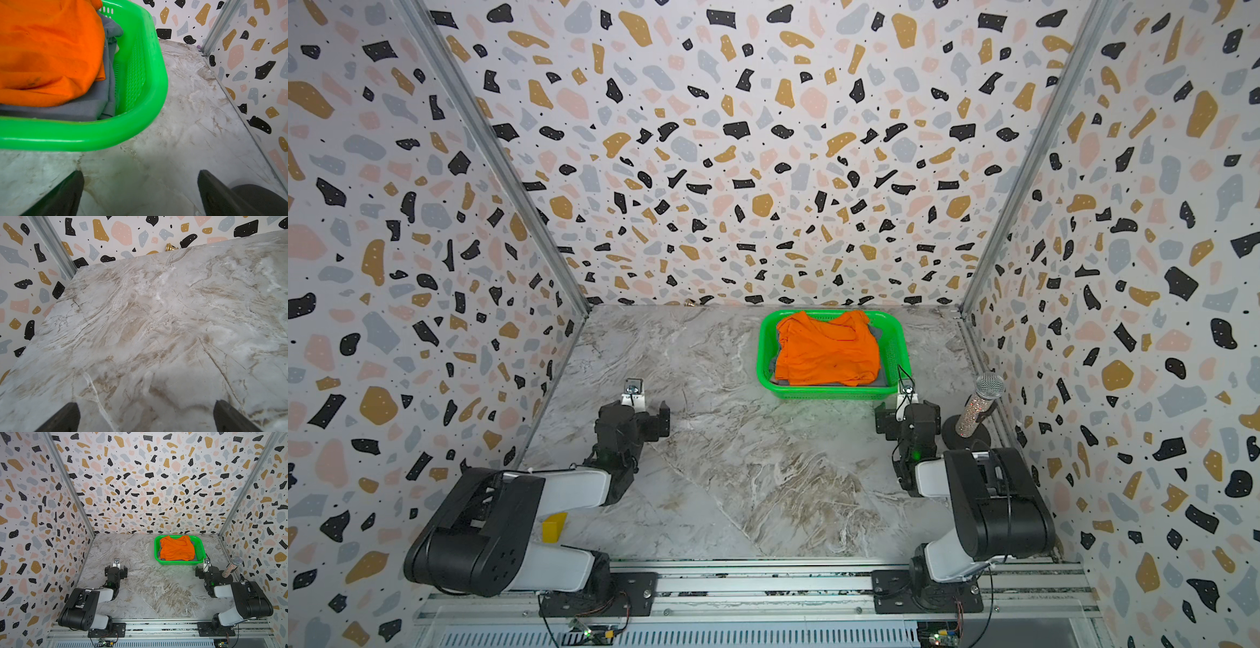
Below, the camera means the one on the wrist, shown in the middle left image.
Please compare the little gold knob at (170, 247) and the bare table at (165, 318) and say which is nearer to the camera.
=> the bare table
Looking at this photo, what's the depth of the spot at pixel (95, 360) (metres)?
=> approx. 0.217 metres
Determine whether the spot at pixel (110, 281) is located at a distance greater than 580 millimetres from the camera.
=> no
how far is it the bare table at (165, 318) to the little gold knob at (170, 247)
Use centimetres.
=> approx. 26.1 centimetres
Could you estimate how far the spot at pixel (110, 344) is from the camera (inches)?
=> approx. 9.1 inches
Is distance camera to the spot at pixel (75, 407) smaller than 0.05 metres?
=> no
